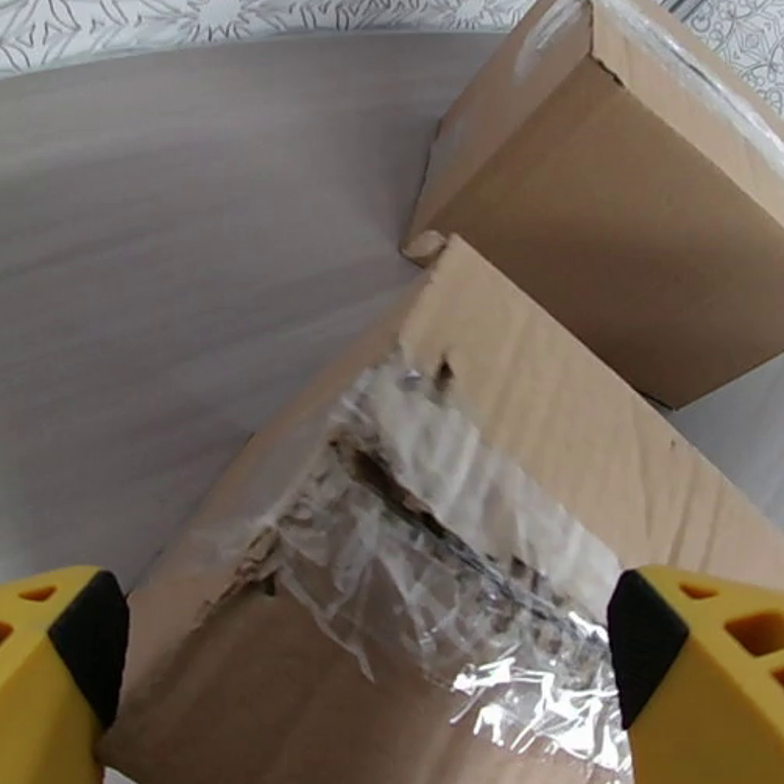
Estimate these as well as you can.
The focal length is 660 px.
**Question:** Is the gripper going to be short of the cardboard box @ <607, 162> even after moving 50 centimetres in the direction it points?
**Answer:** no

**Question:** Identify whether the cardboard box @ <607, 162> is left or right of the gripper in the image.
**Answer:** Right, as far as I can tell.

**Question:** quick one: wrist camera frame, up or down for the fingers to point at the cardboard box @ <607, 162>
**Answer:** The gripper should go up.

